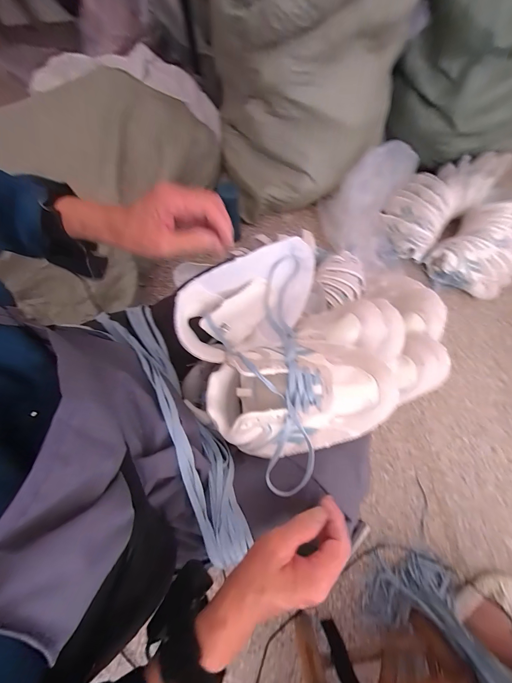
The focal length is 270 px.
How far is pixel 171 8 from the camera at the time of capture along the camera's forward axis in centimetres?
127.1

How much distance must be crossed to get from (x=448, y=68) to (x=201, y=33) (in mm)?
1199

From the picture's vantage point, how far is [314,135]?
0.835 meters

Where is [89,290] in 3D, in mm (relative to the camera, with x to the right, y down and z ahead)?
(-513, -158, 845)

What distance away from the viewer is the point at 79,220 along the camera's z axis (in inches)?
11.57

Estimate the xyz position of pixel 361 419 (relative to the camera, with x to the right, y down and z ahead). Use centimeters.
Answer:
(12.8, 9.5, 33.1)

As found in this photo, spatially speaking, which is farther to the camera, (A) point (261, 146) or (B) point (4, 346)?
(A) point (261, 146)

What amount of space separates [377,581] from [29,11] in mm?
2949

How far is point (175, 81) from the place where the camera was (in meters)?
1.288

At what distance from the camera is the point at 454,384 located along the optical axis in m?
0.858

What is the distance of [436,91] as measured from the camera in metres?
0.784

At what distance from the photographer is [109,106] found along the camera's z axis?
0.893 m

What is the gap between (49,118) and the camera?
35.90 inches

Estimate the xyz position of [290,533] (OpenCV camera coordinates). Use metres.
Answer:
(0.034, 0.185, 0.263)

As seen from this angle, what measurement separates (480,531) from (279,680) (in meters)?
0.623

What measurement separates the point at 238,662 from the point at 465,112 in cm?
158.1

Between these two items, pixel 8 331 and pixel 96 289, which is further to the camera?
pixel 96 289

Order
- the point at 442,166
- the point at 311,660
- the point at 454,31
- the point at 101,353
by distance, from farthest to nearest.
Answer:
the point at 442,166, the point at 454,31, the point at 311,660, the point at 101,353

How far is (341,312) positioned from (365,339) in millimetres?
58

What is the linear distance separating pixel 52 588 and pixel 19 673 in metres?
0.042

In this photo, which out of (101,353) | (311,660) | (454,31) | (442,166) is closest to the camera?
(101,353)

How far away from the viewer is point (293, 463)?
0.355 metres
